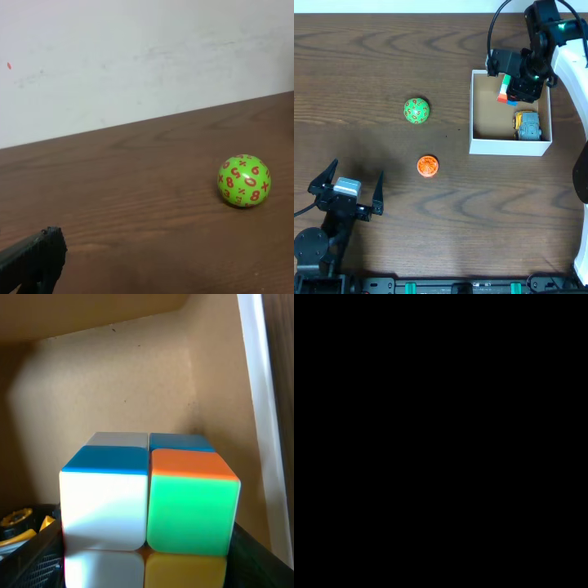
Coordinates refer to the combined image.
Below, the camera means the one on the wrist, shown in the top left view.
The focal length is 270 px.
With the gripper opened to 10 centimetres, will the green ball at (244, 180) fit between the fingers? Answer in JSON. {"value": true}
